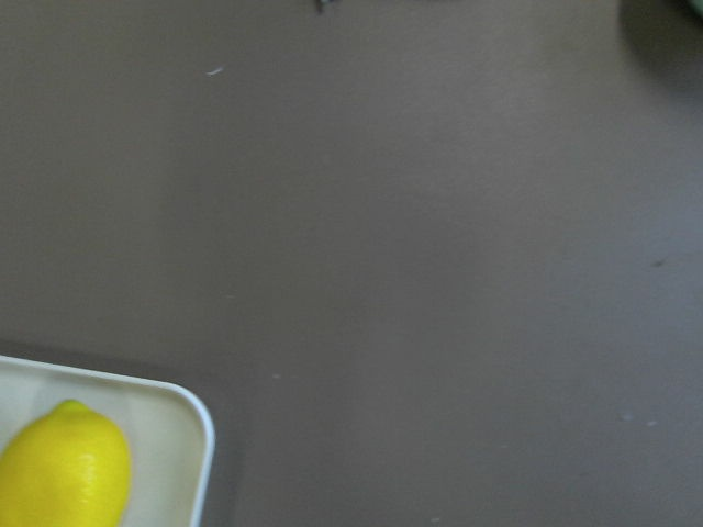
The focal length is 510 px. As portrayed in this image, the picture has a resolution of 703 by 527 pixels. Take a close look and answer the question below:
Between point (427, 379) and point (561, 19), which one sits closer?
point (427, 379)

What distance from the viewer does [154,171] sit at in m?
0.319

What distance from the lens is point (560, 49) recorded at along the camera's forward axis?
1.068ft

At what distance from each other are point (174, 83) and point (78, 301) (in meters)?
0.149

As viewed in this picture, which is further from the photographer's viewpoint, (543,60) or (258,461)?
(543,60)

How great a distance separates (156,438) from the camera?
0.988 ft

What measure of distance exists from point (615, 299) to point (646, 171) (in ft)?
0.275

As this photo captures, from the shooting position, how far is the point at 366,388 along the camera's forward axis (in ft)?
1.001

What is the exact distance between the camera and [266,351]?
307 millimetres

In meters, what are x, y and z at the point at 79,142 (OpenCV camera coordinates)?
(-0.173, -0.076, 0.322)

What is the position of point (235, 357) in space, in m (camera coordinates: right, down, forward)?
(-0.071, 0.058, 0.307)

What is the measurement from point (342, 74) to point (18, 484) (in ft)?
0.941

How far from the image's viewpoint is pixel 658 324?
310 mm

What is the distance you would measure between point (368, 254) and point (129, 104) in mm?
180

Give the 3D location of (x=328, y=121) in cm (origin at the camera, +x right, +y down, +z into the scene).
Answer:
(-1.5, -8.9, 32.0)

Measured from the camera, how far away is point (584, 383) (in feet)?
1.003

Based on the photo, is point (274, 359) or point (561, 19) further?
point (561, 19)

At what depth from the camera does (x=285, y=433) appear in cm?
30.2

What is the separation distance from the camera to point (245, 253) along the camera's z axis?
0.313 m

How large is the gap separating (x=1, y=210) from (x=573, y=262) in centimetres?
35.9

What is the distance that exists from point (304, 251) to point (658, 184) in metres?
0.226
